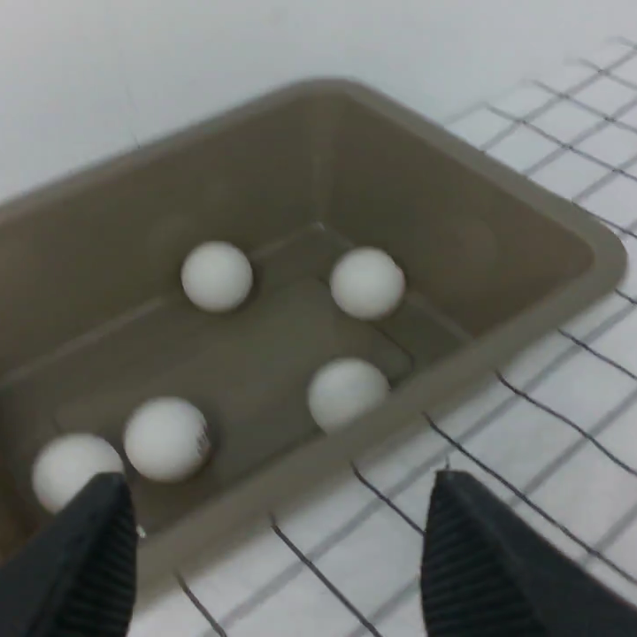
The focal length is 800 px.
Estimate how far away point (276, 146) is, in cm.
47.6
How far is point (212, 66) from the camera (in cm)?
46.4
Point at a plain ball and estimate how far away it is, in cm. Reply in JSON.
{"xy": [368, 280], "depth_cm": 47.7}
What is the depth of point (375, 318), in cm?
49.2
